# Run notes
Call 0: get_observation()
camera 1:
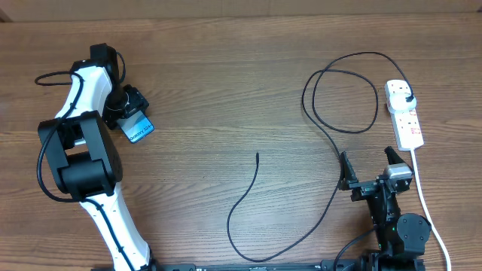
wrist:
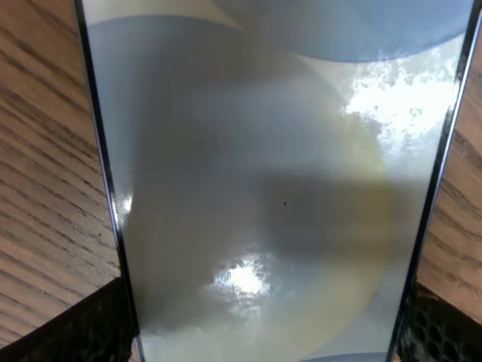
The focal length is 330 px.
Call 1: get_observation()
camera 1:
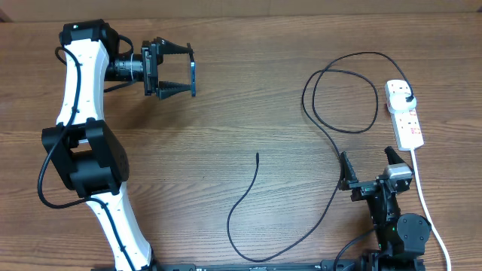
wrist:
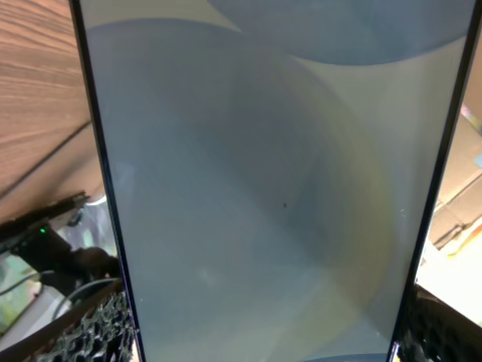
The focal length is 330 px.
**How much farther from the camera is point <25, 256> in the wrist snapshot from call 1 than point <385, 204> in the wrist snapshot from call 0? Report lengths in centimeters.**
48.8

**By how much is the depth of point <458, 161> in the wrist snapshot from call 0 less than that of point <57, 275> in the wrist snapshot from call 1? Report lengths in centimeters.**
47.1

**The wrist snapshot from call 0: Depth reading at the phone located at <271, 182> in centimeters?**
7.5

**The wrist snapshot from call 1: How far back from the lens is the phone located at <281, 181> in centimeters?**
7.4

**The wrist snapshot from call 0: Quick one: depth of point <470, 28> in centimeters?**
6.0

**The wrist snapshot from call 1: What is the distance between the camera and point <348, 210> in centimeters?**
7.6

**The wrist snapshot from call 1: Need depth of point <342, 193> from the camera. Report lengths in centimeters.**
7.4

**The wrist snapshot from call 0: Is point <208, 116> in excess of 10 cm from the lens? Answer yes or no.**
no

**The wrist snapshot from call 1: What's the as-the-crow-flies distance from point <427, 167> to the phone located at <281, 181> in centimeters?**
3.3

